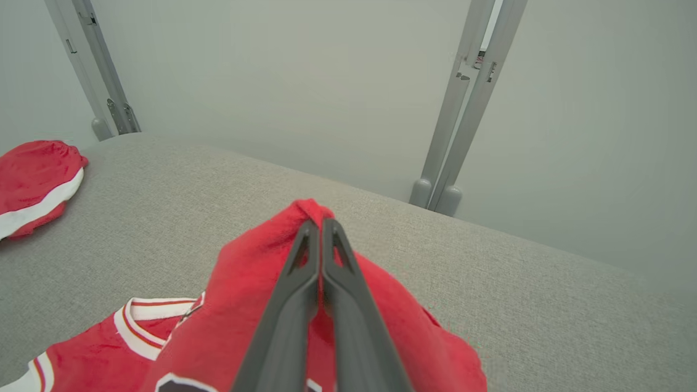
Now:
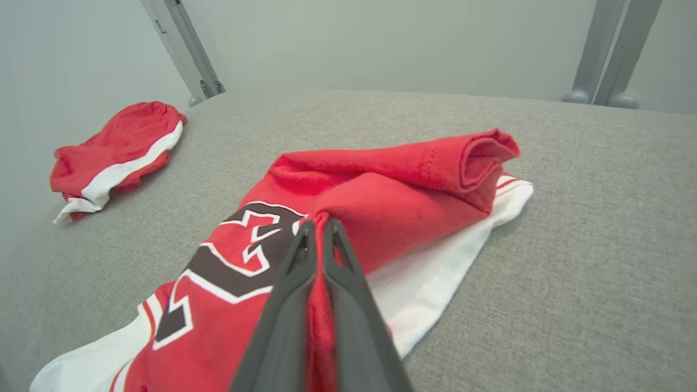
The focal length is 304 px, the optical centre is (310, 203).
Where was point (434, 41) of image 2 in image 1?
[326, 121]
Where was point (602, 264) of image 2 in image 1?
hidden
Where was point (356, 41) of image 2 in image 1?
[265, 105]
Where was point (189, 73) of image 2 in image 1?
[96, 94]
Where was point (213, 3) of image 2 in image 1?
[133, 35]
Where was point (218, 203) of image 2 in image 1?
[112, 266]
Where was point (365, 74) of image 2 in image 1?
[270, 133]
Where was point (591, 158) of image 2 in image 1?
[389, 257]
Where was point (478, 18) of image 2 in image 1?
[358, 113]
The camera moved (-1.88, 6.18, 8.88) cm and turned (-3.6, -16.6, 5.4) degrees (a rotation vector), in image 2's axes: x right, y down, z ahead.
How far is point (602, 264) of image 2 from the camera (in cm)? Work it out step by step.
In image 1: hidden, so can't triangulate
Depth by eye ~ 16.3 cm
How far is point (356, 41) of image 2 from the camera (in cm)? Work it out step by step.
In image 1: (265, 105)
Lens distortion: small
Without the rotation = (265, 105) rotated by (3.6, 16.6, -5.4) degrees = (343, 85)
Parallax in y = 85 - 41 = 44 px
Pixels from centre = 85 - 203 = -118 px
Depth = (focal length * move down - pixels from centre * move ahead) / parallax = (304 * 6.18 - (-118) * 8.88) / 44 = (1878.72 - (-1047.84)) / 44 = 2926.56 / 44 = 66.5 cm
